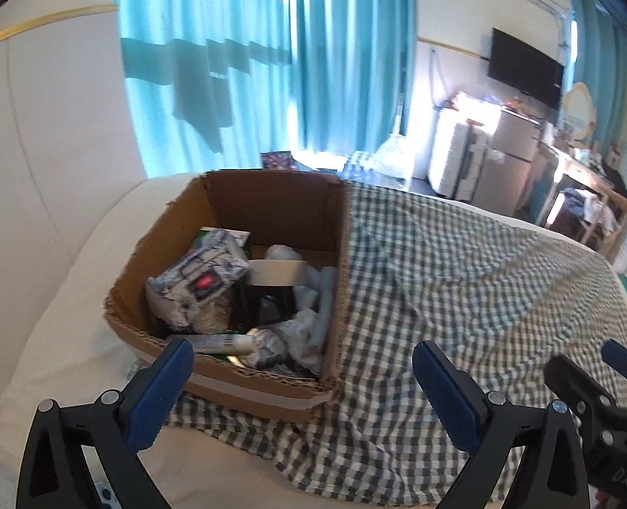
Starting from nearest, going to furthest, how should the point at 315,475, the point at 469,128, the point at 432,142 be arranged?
the point at 315,475, the point at 469,128, the point at 432,142

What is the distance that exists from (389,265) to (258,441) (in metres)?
0.318

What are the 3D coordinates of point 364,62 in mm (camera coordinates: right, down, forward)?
(400, -1470, 1616)

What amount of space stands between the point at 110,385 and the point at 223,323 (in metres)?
0.210

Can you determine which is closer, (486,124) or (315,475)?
(315,475)

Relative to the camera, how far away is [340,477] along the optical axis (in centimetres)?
19.6

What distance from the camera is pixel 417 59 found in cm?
145.0

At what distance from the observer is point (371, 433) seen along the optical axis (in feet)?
0.779

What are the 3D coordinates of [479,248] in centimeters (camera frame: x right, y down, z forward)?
(32.7, -1.4, 45.0)

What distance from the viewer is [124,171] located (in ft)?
1.778

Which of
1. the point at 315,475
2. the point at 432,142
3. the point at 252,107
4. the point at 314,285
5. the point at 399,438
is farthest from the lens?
the point at 432,142

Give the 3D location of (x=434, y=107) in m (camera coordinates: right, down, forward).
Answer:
(0.931, -1.128, 1.666)

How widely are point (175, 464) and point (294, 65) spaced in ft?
7.396

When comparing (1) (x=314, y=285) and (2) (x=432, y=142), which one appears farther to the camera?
(2) (x=432, y=142)

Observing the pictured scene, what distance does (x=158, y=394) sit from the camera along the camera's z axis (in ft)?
0.222

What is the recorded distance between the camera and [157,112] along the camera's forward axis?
26.36 inches

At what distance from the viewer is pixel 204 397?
24.6cm

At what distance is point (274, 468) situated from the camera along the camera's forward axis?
0.694 feet

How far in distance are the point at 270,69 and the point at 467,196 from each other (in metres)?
1.619

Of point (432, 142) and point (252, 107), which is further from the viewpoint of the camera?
point (432, 142)

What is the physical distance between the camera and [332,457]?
0.210 metres

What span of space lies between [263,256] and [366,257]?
170 mm

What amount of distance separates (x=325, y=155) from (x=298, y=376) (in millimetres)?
2161
